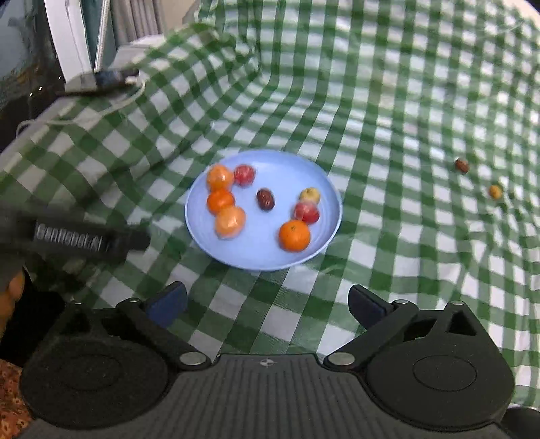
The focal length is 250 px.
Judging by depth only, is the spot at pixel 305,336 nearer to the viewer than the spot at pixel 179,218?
yes
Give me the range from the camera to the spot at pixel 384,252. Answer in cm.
approximately 29.2 cm
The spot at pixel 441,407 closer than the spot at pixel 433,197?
yes
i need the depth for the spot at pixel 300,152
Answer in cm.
approximately 40.3 cm
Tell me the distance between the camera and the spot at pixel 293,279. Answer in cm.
approximately 27.9 cm
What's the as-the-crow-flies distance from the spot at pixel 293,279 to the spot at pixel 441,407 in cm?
approximately 24.8 cm
